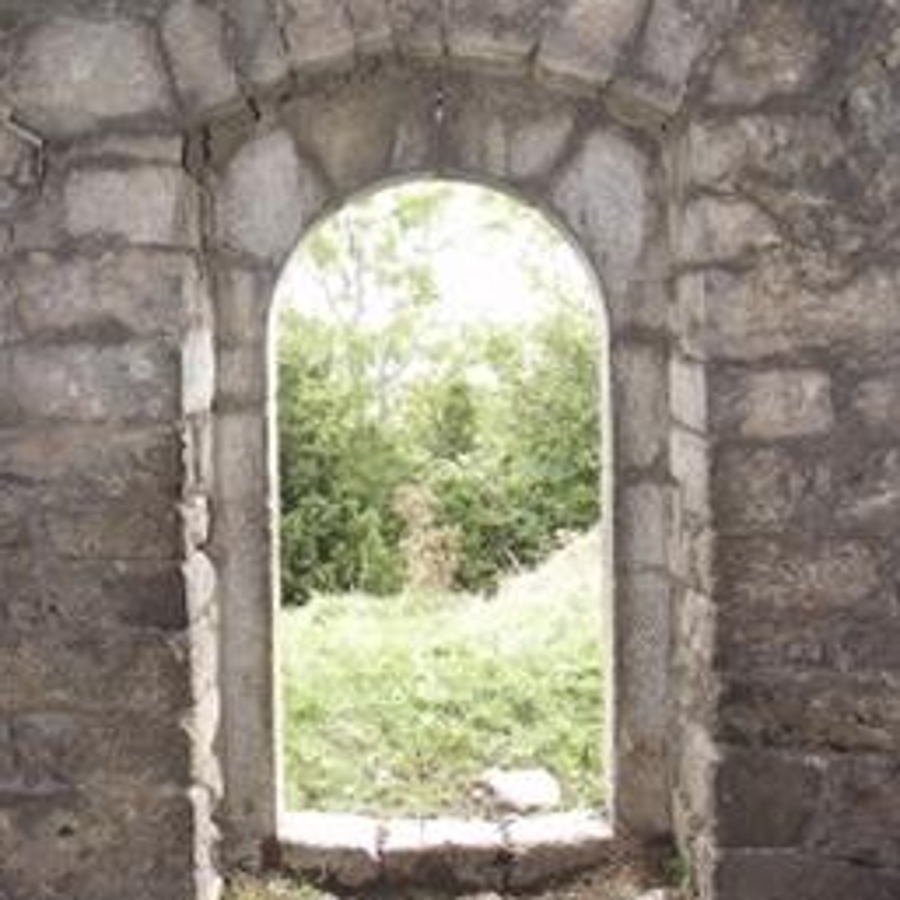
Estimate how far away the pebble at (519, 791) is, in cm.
439.8
